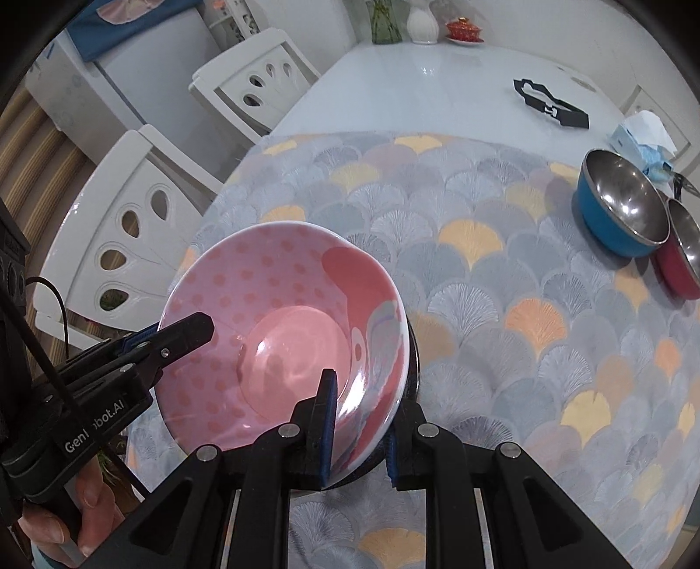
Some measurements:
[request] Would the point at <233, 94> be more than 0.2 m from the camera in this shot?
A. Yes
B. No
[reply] A.
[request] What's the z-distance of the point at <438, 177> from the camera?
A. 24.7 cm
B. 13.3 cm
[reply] A.
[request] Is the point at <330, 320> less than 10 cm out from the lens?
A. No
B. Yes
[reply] A.
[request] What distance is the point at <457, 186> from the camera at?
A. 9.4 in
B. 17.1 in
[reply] A.
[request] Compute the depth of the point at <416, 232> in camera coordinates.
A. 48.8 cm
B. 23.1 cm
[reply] B.
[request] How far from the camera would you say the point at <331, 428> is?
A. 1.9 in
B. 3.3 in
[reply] B.
